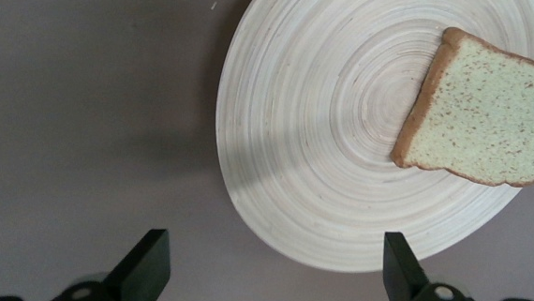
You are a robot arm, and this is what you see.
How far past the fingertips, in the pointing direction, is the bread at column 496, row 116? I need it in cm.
The bread at column 496, row 116 is 12.4 cm ahead.
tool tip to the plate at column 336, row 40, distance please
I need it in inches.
I'd put it at 5.3 in.
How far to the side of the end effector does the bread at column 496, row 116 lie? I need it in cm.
Maybe 16.5 cm right.
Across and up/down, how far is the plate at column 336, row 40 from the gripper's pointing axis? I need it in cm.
It's 3.4 cm right and 9.6 cm up.
